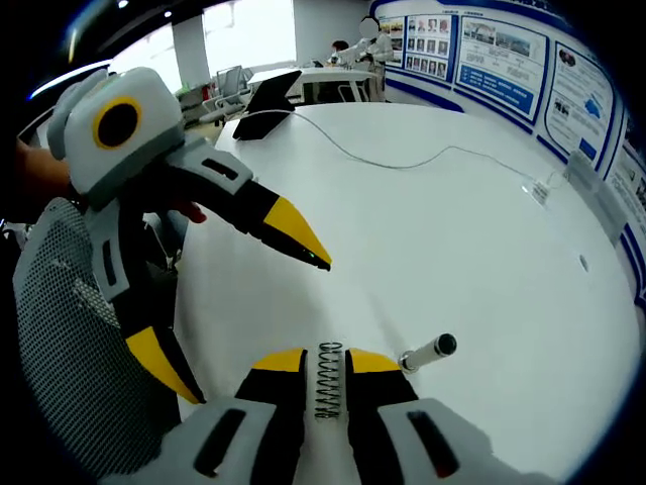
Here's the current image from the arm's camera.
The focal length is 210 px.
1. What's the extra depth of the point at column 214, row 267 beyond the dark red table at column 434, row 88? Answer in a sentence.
I can't spot any dark red table.
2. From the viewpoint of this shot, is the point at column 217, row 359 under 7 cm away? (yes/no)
no
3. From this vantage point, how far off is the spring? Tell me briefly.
About 12.5 cm from the camera.
